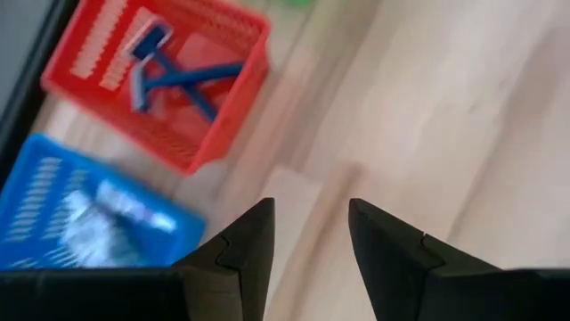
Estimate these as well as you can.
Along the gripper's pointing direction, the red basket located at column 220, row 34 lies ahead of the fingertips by 156 millimeters.
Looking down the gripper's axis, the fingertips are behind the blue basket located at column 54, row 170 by 124 millimeters.
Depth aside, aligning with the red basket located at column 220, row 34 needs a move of 65 millimeters left and 74 millimeters up.
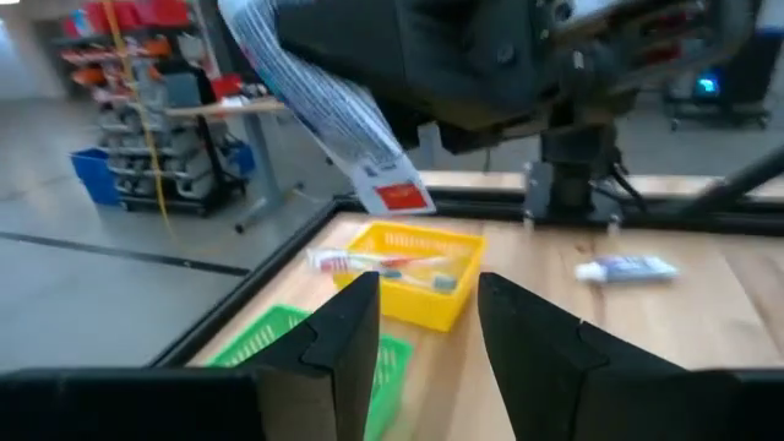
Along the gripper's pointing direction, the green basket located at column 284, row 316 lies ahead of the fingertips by 231 millimeters.
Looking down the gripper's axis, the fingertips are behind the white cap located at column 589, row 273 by 299 millimeters.
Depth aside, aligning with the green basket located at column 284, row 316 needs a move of 117 millimeters left and 158 millimeters down.
